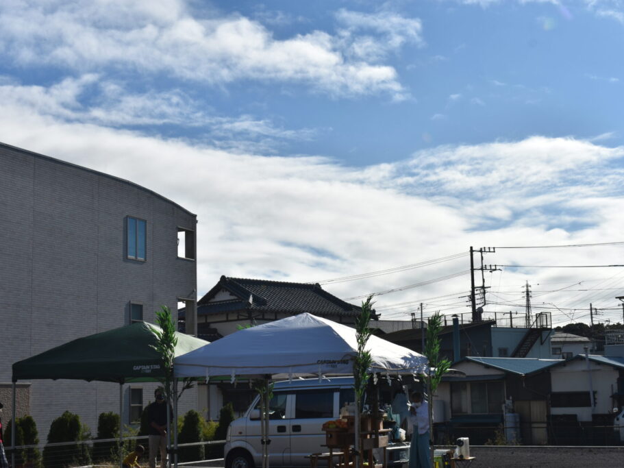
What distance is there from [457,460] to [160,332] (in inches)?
236

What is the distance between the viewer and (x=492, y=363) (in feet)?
117

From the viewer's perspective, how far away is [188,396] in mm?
31067

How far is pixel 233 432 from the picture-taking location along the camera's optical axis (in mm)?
16544

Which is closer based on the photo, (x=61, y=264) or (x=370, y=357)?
(x=370, y=357)

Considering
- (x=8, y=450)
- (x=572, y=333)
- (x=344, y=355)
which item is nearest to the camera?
(x=344, y=355)

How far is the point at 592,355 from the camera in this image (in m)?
34.9

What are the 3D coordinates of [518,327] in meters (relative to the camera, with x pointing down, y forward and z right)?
(6.00, 51.22, 13.32)

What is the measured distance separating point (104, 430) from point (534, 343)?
3315 cm

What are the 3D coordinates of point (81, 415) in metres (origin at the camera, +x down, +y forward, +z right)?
(5.89, 25.91, -7.47)

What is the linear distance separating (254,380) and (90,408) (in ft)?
44.8

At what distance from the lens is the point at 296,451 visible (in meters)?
15.6

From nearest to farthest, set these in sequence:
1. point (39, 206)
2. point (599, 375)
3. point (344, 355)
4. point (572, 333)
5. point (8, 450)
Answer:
point (344, 355) → point (8, 450) → point (39, 206) → point (599, 375) → point (572, 333)

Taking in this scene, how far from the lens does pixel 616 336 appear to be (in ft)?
143

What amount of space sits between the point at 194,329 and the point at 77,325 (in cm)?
689

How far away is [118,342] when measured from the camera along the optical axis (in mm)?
13305

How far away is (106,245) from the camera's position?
90.3 feet

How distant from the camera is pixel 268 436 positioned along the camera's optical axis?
15.0 metres

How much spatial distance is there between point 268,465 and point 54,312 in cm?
1290

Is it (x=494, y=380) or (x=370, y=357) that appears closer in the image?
(x=370, y=357)

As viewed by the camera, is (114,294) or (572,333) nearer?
(114,294)

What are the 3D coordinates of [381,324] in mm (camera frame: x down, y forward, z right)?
(7239, 63742, 5593)

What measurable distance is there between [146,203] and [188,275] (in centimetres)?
384
